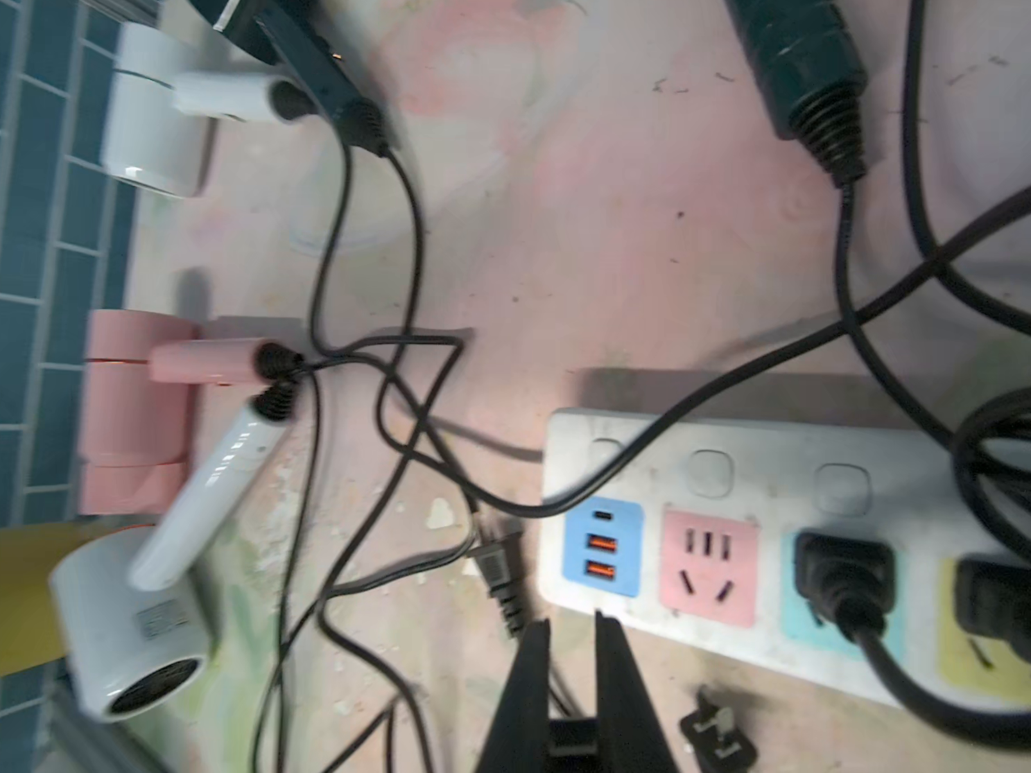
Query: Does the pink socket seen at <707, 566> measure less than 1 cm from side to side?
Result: No.
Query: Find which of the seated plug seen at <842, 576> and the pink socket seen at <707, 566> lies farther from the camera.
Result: pink socket
